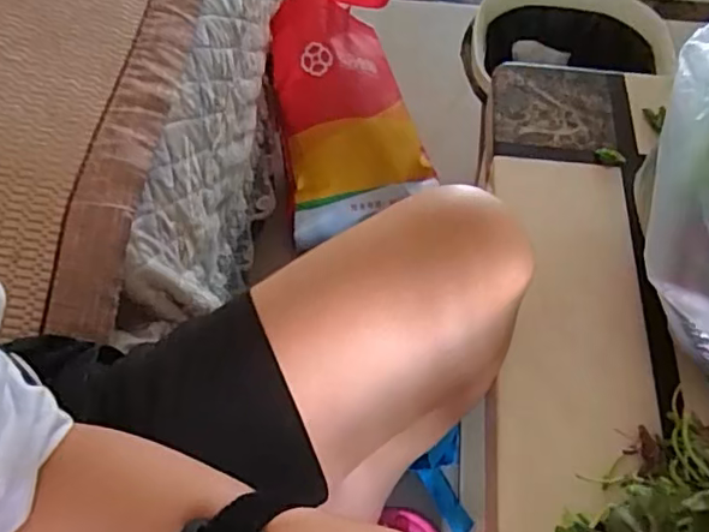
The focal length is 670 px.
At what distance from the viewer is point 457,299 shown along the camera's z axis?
43.3cm

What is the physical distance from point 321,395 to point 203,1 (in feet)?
1.703

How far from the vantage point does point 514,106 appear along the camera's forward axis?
685 millimetres

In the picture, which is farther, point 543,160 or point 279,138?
point 279,138

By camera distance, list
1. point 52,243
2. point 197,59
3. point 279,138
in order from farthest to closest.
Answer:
1. point 279,138
2. point 197,59
3. point 52,243

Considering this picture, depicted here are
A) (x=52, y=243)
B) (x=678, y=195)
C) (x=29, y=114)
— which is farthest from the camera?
(x=29, y=114)

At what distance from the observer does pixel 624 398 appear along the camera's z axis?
47.4 centimetres

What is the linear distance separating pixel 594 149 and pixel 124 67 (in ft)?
1.516

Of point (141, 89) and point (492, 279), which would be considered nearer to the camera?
point (492, 279)

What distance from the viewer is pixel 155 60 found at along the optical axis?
0.694 meters

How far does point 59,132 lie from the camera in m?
0.627

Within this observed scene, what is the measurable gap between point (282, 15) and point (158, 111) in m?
0.481

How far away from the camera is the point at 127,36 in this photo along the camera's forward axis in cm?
70.4

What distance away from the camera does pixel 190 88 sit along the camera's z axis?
28.09 inches

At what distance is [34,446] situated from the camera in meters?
0.295

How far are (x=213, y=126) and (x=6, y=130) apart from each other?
0.664ft

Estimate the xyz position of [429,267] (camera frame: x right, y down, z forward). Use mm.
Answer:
(51, 1, 433)

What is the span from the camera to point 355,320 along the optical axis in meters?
0.428

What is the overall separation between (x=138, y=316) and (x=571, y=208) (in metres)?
0.408

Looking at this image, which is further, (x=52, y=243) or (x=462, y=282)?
(x=52, y=243)

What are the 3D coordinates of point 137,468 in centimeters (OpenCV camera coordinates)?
(-9.1, 8.7, 29.7)

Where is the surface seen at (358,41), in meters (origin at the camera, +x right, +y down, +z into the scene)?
(0.014, -0.363, 1.098)

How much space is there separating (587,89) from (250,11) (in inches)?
17.92
